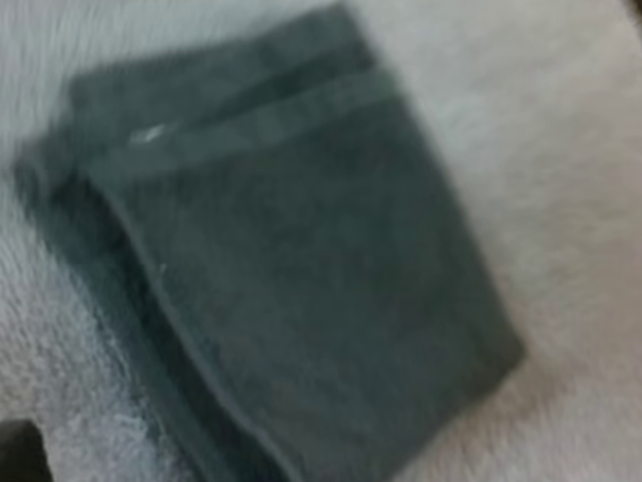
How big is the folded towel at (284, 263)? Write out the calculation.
Real size ≈ 16.0 cm
Opposite edges: (158, 57), (405, 462)
Apparent size = √((405 - 158)² + (462 - 57)²) = 474 px
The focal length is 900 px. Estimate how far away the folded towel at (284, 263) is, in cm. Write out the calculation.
Depth = focal length · real size / apparent size = 900 · 16.0 / 474 = 30.4 cm
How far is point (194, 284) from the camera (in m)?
0.278
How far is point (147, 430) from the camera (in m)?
0.255
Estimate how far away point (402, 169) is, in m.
0.354
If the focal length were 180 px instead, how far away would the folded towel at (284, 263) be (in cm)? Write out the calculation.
Depth = focal length · real size / apparent size = 180 · 16.0 / 474 = 6.1 cm
